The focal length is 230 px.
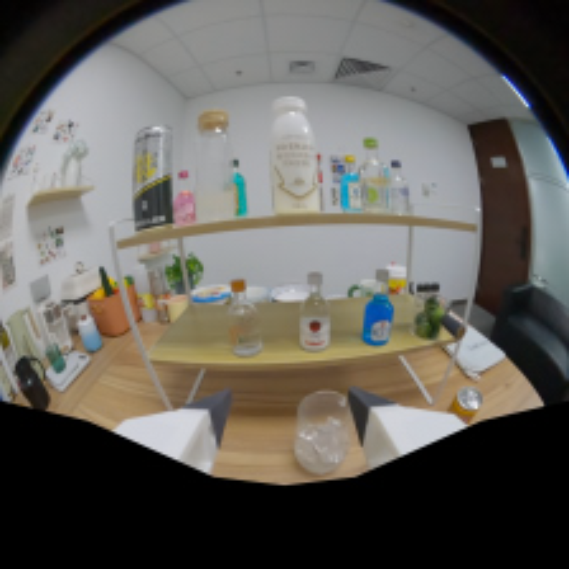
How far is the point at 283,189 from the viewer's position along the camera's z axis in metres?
0.214

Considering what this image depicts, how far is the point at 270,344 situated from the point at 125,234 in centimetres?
130.6

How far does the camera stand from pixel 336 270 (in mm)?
2114

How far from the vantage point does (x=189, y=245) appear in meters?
2.026

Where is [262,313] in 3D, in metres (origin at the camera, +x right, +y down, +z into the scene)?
(-0.039, 0.050, 0.399)

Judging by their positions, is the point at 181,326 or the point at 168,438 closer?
the point at 168,438

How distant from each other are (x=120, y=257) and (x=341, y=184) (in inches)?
51.07

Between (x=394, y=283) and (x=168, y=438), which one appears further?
(x=394, y=283)

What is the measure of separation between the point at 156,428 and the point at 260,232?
2.019 m

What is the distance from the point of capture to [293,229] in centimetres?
199.4

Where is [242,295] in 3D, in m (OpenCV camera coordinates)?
(-0.050, 0.012, 0.262)

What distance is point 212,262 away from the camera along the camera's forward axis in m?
2.085

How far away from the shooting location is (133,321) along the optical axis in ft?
0.795

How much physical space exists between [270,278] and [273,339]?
183.5cm

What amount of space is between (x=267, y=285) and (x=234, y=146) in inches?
55.39

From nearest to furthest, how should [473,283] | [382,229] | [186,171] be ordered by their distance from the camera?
1. [473,283]
2. [186,171]
3. [382,229]

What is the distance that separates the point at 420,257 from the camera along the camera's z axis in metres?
2.070

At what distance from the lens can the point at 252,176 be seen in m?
1.837

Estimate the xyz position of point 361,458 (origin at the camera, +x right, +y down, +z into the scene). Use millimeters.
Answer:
(116, 259, 240)

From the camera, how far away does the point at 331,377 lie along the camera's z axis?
1.438 ft

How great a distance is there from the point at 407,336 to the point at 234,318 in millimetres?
242

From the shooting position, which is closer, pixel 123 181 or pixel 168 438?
pixel 168 438

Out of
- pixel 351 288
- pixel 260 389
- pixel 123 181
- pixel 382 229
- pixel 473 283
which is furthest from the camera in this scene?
pixel 382 229
